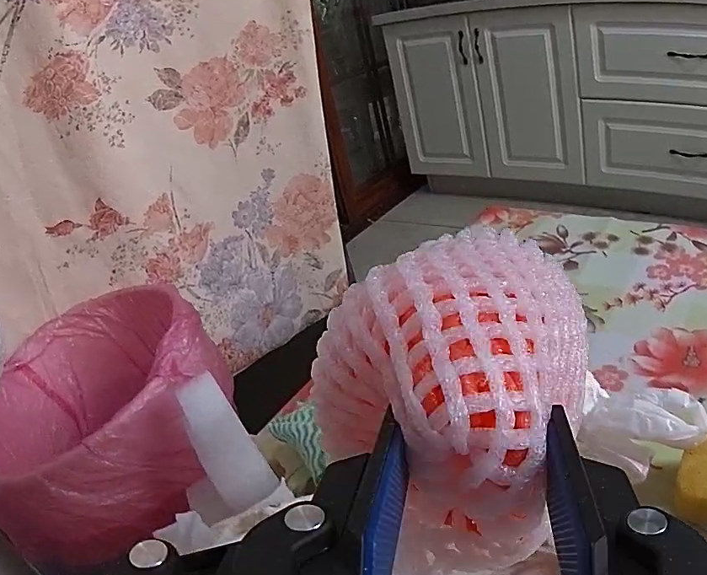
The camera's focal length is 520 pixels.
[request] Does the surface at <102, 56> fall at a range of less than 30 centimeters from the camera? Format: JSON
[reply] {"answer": false}
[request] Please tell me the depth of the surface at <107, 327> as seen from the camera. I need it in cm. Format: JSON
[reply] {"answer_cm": 47.9}
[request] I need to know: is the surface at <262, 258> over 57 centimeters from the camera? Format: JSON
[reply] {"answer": true}
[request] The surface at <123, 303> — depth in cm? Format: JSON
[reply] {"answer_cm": 46.8}
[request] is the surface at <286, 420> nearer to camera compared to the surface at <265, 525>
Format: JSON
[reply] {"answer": false}
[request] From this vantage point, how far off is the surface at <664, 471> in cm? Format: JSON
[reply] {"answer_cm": 23.4}
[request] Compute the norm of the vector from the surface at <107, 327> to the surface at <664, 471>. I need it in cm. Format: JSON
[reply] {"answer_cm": 48.6}
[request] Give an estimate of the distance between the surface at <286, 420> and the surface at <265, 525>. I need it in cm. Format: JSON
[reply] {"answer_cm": 25.0}
